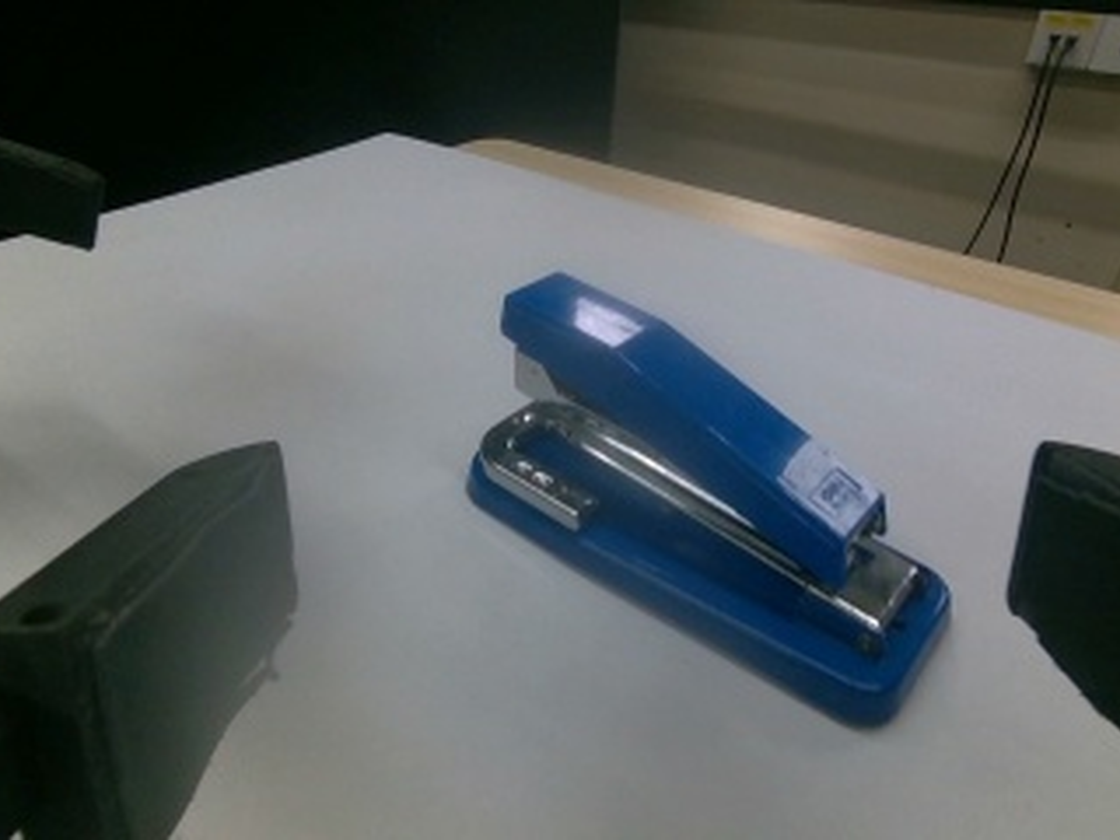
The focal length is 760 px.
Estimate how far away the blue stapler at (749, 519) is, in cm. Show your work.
Physical size ≈ 12.7 cm
Endpoints: (519, 386), (940, 630)
Size in the image = √((940 − 519)² + (630 − 386)²) = 487 px
Distance = focal length × physical size ÷ size in the image = 760 × 12.7 ÷ 487 = 19.8 cm
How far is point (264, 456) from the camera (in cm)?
8.6
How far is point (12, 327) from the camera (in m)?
0.320
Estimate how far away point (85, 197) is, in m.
0.216
